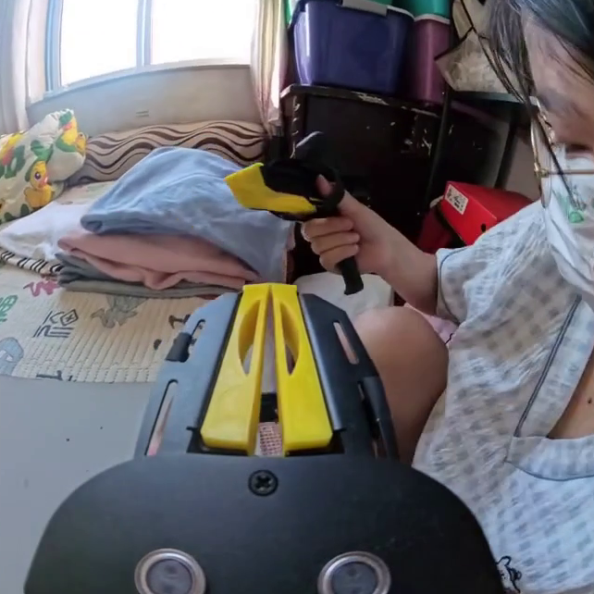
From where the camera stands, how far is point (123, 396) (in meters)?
0.27

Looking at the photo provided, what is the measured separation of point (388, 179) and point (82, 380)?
3.863ft

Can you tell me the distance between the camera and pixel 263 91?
3.629 feet

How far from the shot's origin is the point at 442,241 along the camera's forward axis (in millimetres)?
959

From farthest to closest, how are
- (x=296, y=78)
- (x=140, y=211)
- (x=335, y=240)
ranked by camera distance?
(x=296, y=78), (x=140, y=211), (x=335, y=240)

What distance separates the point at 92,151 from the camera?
992 mm

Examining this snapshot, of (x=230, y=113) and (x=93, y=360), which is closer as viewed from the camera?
(x=93, y=360)

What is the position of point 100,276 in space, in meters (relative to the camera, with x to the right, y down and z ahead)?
(-0.393, -0.037, 0.424)

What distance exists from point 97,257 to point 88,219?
0.08 m

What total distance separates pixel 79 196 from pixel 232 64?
1.15 m

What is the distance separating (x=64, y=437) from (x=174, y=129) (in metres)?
1.44

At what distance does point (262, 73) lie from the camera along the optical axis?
1.05 metres

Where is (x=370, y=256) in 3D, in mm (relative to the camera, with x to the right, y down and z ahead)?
(95, -50, 323)

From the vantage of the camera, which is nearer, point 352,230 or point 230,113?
point 352,230

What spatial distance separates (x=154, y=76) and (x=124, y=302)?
1.61m

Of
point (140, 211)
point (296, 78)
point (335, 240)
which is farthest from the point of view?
point (296, 78)

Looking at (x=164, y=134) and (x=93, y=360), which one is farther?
(x=164, y=134)

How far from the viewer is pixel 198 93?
3.943 ft

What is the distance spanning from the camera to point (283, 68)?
98.3 centimetres

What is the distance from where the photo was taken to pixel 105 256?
0.40m

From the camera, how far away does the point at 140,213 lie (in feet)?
1.30

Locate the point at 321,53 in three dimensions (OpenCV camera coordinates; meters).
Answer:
(0.120, -0.915, 0.711)

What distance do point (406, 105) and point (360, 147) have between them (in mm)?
273
